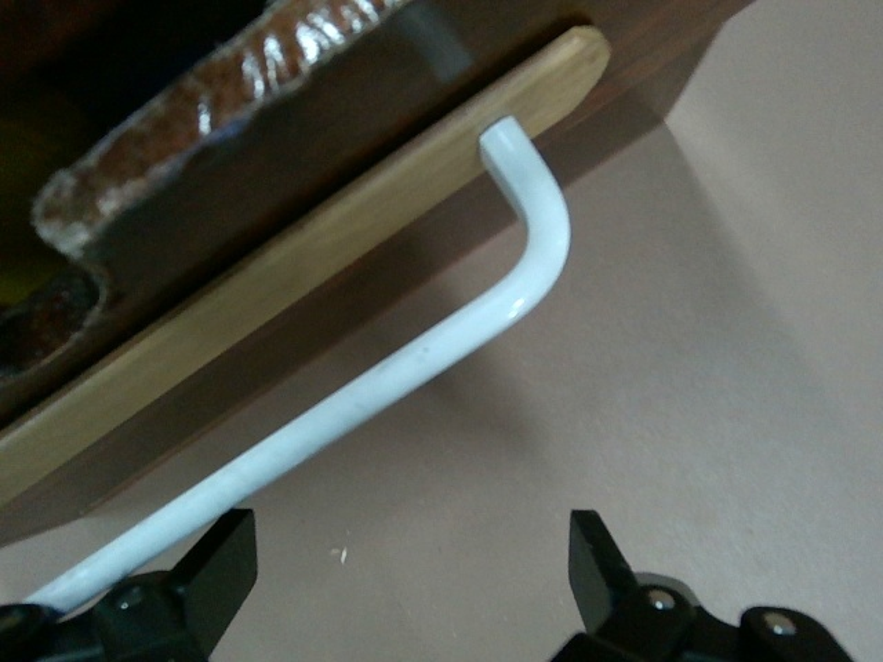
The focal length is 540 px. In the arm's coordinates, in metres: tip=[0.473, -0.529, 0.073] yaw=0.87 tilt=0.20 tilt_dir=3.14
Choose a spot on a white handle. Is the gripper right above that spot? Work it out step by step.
White handle: pixel (513, 162)
Where the gripper would land: (448, 480)
Gap right in the image ≈ 0.034 m
Gap up in the image ≈ 0.091 m
Image right, in the arm's axes = (cos(yaw), sin(yaw)) = (cos(0.87), sin(0.87)) = (0.645, 0.764)
Image up, in the arm's axes = (-sin(yaw), cos(yaw)) = (-0.764, 0.645)
Move = gap right × image right + gap up × image up = 0.034 × (0.645, 0.764) + 0.091 × (-0.764, 0.645) = (-0.048, 0.085) m
New position = tip + move = (0.473, -0.529) + (-0.048, 0.085) = (0.425, -0.444) m
Distance to move = √((-0.048)² + 0.085²) = 0.098 m
Lined up (within 0.02 m)? 0.098 ≥ 0.02, so no
